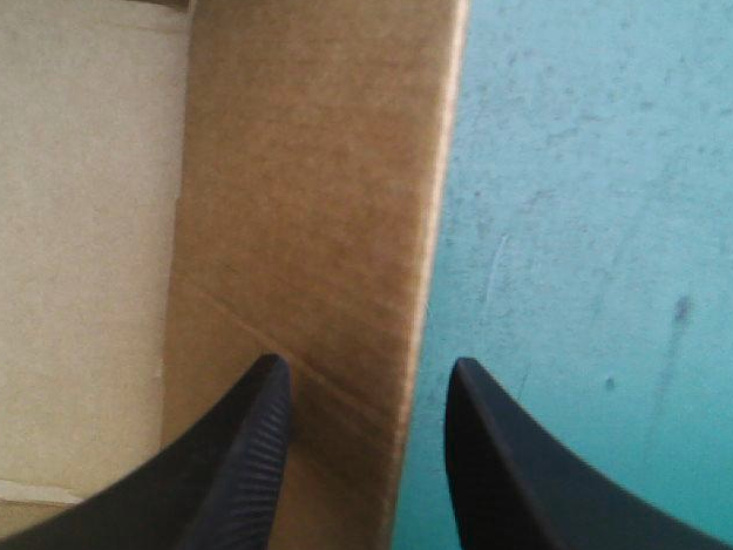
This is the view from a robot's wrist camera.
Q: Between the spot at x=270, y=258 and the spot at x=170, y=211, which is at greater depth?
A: I think the spot at x=170, y=211.
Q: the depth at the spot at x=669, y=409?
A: Around 0.221 m.
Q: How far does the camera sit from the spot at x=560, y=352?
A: About 0.215 m from the camera.
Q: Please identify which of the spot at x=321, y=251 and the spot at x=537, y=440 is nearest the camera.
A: The spot at x=537, y=440 is the nearer one.
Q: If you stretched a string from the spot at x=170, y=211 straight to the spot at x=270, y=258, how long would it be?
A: 0.073 m
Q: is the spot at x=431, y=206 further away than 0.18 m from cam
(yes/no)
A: No.
